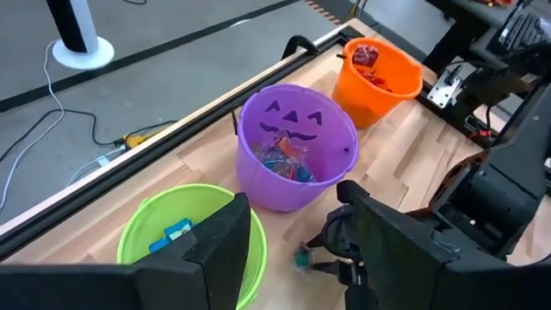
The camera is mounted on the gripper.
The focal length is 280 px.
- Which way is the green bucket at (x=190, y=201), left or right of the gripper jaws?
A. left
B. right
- A. left
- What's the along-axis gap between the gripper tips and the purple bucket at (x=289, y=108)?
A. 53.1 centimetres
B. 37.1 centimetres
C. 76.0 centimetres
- B. 37.1 centimetres
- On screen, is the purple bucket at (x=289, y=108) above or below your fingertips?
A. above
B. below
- A. above
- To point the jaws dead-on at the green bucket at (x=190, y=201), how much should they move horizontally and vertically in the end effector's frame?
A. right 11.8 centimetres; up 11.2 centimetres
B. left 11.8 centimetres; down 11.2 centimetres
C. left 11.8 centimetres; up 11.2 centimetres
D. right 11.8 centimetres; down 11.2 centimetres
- B. left 11.8 centimetres; down 11.2 centimetres
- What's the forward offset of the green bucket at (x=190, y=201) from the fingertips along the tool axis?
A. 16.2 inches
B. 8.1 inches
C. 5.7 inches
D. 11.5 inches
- B. 8.1 inches
